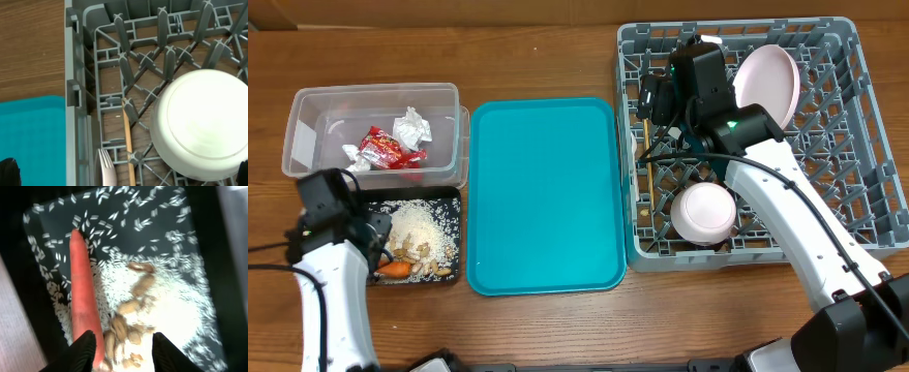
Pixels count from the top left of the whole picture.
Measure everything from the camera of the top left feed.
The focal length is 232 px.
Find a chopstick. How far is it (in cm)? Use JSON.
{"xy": [130, 159], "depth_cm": 27.5}
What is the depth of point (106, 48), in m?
0.354
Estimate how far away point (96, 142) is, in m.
0.274
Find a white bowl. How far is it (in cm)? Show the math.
Pixel: (210, 127)
Opposite edges: (167, 164), (246, 86)
Span in the image = sqrt((246 - 167)**2 + (164 - 86)**2) = 111 px
Actual span ~ 10.9 cm
Depth = focal length * actual span / span in the image = 232 * 10.9 / 111 = 22.8 cm
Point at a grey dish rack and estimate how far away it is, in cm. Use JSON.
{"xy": [75, 44], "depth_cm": 26.9}
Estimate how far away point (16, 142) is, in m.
0.329
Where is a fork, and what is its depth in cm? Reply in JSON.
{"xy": [108, 180], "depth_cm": 26.2}
